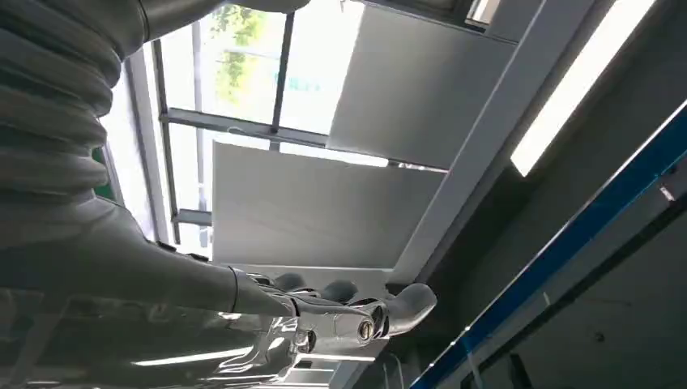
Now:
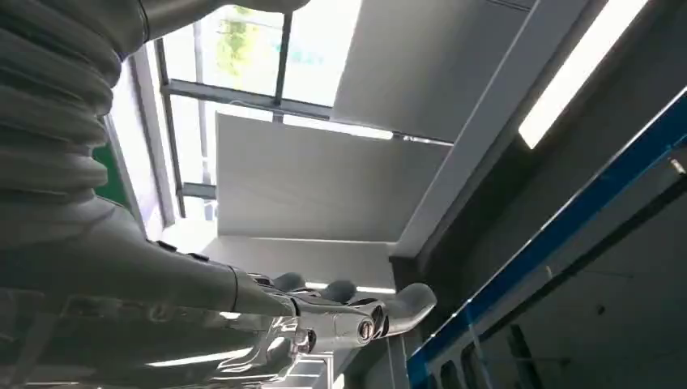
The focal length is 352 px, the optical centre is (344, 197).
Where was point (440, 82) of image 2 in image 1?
[433, 111]
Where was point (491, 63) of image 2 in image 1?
[482, 93]
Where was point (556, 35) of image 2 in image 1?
[544, 67]
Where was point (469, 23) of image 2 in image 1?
[460, 56]
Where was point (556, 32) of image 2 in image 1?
[543, 64]
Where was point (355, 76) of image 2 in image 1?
[350, 105]
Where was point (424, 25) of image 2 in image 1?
[417, 57]
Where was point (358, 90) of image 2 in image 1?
[354, 118]
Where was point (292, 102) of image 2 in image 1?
[289, 130]
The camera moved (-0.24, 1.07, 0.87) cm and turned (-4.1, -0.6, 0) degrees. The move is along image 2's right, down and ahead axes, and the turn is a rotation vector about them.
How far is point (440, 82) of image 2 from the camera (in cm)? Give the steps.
Match in image 1: (433, 111)
Lens distortion: small
With the camera's turn undone = (433, 111) rotated by (4.1, 0.6, 0) degrees = (439, 84)
Parallax in y = 84 − 82 = 2 px, too small to triangulate
Depth ≈ 250.7 cm
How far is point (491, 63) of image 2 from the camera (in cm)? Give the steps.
Match in image 1: (482, 93)
Lens distortion: small
With the camera's turn undone = (482, 93) rotated by (4.1, 0.6, 0) degrees = (490, 64)
Parallax in x = 490 − 491 = -1 px, too small to triangulate
Depth ≈ 241.9 cm
